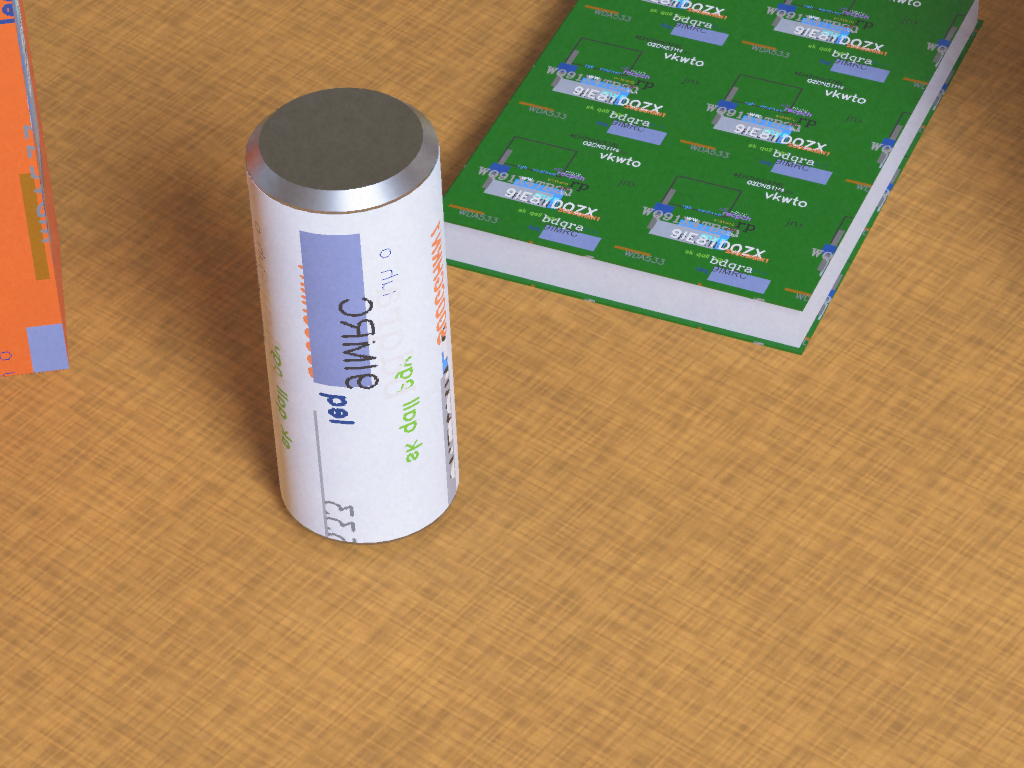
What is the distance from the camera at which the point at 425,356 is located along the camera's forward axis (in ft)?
3.331

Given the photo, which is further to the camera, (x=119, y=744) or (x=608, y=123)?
(x=608, y=123)

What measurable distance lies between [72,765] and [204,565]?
0.083 m

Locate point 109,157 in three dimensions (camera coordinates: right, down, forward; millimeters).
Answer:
(-133, -75, 1197)

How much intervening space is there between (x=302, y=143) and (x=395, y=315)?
0.054 m

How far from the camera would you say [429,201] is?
984 millimetres

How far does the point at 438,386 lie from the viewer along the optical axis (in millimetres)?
1028

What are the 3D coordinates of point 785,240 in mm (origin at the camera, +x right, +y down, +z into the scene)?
(85, -45, 1124)

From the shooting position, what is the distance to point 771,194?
1.141 metres

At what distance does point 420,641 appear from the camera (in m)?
1.029

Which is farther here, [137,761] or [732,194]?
[732,194]

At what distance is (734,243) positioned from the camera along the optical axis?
1.124 metres

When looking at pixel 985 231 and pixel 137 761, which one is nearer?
pixel 137 761

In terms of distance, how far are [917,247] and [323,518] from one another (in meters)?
0.224

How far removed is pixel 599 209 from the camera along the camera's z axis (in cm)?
113.8

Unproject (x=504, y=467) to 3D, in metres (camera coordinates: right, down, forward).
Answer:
(-0.002, 0.025, 1.081)

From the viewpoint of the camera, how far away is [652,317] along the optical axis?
112.8cm

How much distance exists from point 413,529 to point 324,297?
0.312 feet

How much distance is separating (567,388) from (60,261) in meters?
0.172

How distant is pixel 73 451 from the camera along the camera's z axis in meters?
1.092

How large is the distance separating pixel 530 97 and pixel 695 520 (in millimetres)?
186
